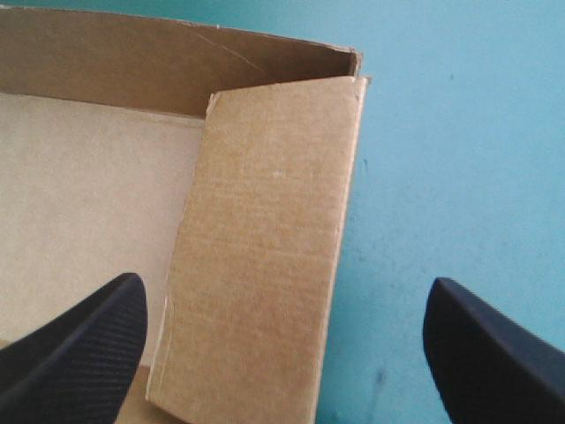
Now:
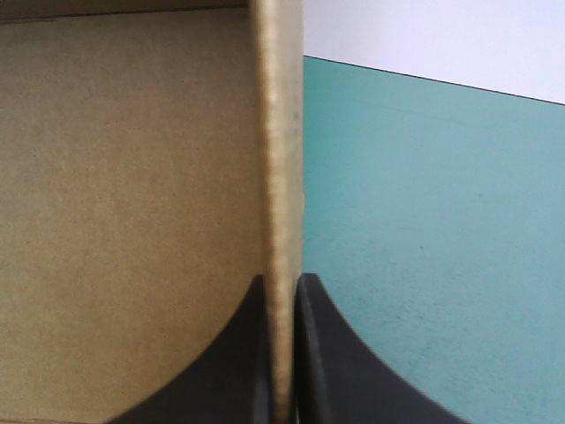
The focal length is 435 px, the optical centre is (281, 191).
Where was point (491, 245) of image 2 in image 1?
[465, 147]
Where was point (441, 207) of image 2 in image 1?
[395, 96]
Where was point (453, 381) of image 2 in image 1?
[412, 345]
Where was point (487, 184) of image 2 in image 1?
[461, 55]
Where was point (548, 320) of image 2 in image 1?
[543, 249]
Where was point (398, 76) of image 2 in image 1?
out of view
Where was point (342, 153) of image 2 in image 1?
[247, 21]
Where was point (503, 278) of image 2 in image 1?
[482, 195]
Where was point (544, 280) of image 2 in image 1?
[538, 192]
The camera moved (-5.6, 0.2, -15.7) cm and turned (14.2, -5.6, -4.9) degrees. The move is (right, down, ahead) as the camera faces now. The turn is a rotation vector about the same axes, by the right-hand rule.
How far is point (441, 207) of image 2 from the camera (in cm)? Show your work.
Same point in image 1: (395, 96)
Lens distortion: small
With the camera's turn undone = (395, 96) rotated by (-14.2, 5.6, 4.9) degrees = (442, 216)
Disparity in y = 216 - 207 = 9 px, too small to triangulate
Estimated depth ~ 46.7 cm
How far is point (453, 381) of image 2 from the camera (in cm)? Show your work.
Same point in image 1: (412, 345)
Lens distortion: small
With the camera's turn undone = (412, 345) rotated by (-14.2, 5.6, 4.9) degrees = (461, 505)
Disparity in y = 505 - 381 = 124 px
Pixels from centre = 505 - 191 = 314 px
Depth = (focal length * move down - pixels from centre * move ahead) / disparity = (435 * 0.2 - 314 * (-15.7)) / 124 = (87 - (-4929.8)) / 124 = 5016.8 / 124 = 40.5 cm
